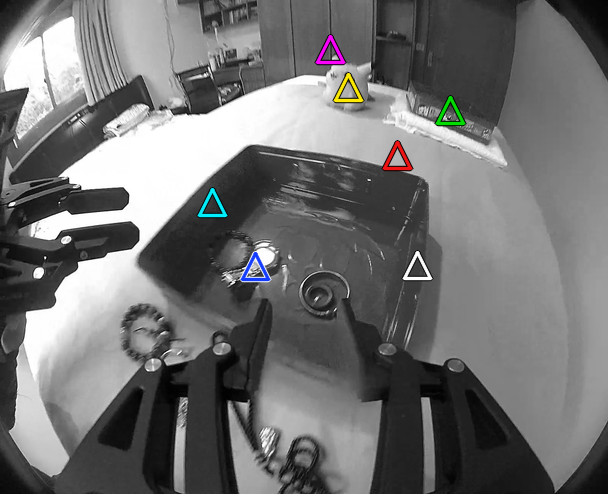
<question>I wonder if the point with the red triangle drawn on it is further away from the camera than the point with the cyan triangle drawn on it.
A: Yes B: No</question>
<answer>A</answer>
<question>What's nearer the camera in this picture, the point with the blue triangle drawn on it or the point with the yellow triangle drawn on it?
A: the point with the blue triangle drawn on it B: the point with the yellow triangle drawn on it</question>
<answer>A</answer>
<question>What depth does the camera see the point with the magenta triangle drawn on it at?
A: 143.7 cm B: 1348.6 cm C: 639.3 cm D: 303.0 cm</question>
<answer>A</answer>
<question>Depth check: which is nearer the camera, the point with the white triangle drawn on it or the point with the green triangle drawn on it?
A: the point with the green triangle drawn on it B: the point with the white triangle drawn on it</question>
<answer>B</answer>
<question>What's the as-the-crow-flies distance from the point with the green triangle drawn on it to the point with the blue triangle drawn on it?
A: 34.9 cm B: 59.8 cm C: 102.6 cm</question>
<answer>B</answer>
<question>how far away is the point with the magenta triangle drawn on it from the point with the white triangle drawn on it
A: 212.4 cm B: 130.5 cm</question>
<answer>A</answer>
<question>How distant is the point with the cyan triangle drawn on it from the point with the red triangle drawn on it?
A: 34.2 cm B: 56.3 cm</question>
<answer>A</answer>
